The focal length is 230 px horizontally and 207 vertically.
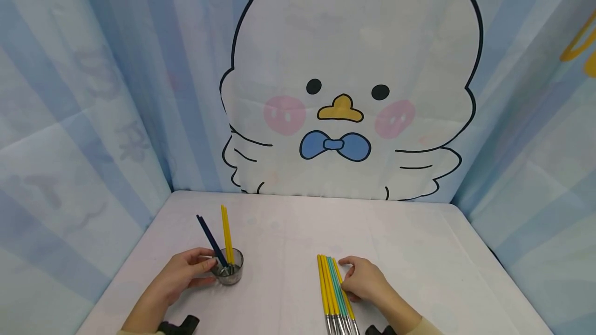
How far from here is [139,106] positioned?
2.070ft

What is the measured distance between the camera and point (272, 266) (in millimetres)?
577

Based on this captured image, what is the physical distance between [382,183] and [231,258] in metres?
0.528

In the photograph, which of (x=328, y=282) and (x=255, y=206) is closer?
(x=328, y=282)

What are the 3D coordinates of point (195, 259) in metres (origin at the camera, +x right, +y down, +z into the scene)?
(-0.230, 0.227, 0.515)

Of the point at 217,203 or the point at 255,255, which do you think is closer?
the point at 255,255

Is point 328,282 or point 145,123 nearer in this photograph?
point 328,282

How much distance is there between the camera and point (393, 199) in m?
0.790

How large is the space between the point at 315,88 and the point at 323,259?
0.488 meters

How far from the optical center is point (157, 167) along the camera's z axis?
671mm

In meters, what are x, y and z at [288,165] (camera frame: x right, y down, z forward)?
(-0.023, -0.014, 0.710)

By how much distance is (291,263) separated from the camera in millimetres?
589

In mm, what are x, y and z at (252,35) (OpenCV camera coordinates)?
(-96, -323, 493)

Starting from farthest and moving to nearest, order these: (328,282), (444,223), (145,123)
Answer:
(444,223) > (145,123) > (328,282)

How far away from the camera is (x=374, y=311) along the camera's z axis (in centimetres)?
48.4

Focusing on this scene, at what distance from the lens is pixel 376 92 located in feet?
1.802

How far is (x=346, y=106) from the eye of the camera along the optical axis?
0.606 metres

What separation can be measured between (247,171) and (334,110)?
34.4 cm

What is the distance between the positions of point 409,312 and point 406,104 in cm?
51.2

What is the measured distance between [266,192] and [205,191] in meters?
0.212

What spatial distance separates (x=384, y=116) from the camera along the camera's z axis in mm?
595

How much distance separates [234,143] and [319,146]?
0.835 ft

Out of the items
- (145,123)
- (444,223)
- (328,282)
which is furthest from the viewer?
(444,223)
